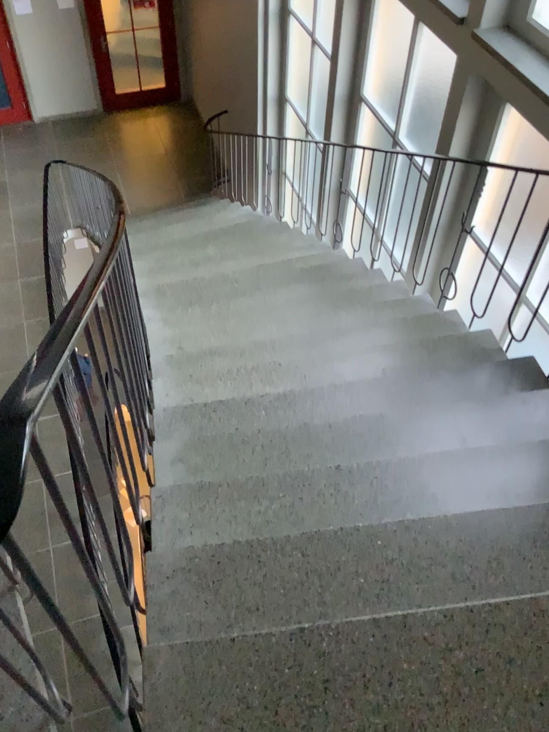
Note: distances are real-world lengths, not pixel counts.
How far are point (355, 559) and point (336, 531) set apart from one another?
0.11 meters

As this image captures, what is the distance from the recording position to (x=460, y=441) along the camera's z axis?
2317mm

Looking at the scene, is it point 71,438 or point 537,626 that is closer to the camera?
point 71,438

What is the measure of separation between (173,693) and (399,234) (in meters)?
3.58

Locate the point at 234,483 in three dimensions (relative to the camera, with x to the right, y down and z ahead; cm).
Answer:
(-13, 37, 214)

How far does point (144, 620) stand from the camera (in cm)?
157

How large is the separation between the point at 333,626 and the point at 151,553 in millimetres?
550

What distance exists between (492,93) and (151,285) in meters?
2.46

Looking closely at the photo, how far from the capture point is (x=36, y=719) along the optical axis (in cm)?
132

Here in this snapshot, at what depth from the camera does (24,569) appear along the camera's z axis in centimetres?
74

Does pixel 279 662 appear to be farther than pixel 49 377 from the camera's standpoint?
Yes

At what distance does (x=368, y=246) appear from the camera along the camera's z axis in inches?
188

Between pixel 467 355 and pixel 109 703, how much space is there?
232 cm

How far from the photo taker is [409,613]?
1.49 m

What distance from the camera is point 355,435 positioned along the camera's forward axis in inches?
94.8

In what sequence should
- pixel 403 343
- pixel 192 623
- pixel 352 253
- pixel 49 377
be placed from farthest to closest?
pixel 352 253 → pixel 403 343 → pixel 192 623 → pixel 49 377

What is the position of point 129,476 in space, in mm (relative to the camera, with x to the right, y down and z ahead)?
(-367, 279, 1698)

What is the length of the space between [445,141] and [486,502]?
251 cm

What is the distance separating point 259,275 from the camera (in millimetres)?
4748

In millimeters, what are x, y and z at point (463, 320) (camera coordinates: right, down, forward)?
(1007, -243, 3603)

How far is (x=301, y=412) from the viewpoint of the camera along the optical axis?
261 cm

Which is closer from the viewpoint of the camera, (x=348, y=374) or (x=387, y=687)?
(x=387, y=687)

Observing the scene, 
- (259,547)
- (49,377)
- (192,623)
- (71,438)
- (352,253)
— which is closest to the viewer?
(49,377)
